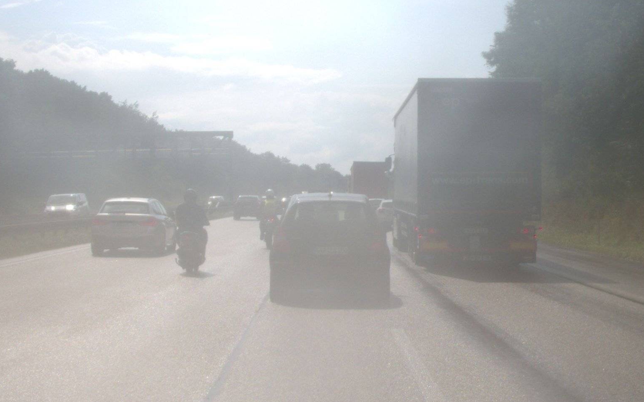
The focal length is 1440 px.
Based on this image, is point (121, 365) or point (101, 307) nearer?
point (121, 365)

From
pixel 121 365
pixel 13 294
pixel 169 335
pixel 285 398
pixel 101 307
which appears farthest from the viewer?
pixel 13 294

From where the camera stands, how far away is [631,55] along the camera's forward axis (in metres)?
51.1

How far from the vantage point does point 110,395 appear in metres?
10.8

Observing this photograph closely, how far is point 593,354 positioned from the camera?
1398cm

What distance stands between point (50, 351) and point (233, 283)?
1110cm

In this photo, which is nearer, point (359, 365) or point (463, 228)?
point (359, 365)

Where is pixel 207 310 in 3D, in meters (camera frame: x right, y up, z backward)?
(-1.49, -1.43, -18.85)

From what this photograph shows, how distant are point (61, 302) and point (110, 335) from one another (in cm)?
464

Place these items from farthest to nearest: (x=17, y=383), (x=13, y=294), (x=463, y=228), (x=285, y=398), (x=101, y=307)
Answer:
(x=463, y=228) → (x=13, y=294) → (x=101, y=307) → (x=17, y=383) → (x=285, y=398)

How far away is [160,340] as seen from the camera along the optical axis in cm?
1533

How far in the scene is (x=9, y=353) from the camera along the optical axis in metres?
13.8

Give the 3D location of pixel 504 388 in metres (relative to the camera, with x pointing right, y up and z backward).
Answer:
(1.46, -1.49, -11.47)

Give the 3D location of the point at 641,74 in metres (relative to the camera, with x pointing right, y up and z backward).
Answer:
(11.85, 4.67, -53.30)

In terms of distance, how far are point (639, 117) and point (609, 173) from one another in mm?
8735

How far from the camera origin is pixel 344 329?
16.4 meters

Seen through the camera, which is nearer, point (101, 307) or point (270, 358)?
point (270, 358)

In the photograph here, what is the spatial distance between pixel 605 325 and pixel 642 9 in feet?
125

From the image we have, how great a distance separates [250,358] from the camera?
13542 millimetres

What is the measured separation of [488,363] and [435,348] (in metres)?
1.37

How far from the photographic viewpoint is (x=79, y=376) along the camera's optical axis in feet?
39.2

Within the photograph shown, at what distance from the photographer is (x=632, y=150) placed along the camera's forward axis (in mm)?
71024

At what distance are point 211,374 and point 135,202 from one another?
2379 cm
